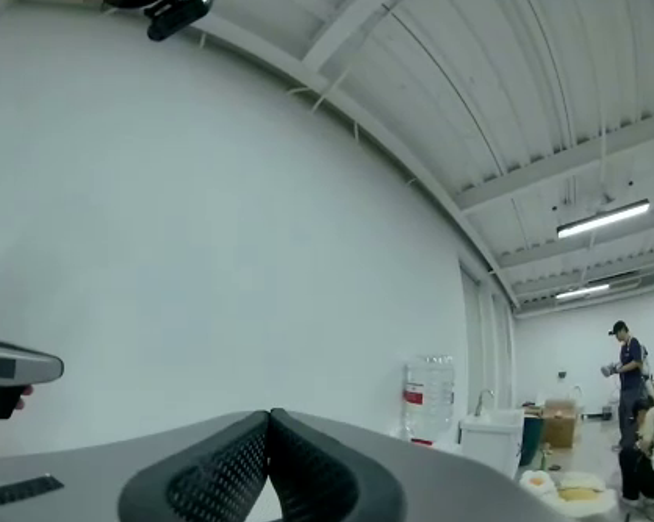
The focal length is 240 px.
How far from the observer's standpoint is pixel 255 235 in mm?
858

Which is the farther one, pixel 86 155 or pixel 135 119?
pixel 135 119

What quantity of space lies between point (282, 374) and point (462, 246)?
10.150 ft

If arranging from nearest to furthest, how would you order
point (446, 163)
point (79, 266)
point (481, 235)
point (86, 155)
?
point (79, 266) < point (86, 155) < point (446, 163) < point (481, 235)

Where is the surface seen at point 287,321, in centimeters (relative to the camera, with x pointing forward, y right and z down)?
(84.3, -14.3, 22.3)

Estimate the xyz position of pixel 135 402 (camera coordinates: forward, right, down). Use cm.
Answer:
(41.3, -48.5, 36.8)

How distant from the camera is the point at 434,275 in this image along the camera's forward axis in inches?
79.69

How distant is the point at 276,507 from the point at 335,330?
0.746 metres

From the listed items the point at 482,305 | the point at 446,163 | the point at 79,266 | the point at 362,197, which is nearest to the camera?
the point at 79,266

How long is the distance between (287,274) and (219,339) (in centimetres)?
36.9

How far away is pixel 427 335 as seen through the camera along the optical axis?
1666mm

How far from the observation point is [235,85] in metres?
1.052

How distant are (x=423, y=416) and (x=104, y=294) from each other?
1.491 m

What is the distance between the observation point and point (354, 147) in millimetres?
1676

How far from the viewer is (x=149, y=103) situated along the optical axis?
0.682 m

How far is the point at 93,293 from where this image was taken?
0.420 metres

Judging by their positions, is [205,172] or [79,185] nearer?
[79,185]

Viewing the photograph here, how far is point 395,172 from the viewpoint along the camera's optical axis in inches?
81.78

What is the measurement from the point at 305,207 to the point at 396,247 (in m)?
0.797

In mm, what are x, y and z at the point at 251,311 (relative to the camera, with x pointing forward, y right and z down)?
(749, -252, 171)

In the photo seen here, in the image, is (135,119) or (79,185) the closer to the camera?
(79,185)

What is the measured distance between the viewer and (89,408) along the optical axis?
0.323 meters

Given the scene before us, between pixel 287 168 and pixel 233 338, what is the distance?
822 mm
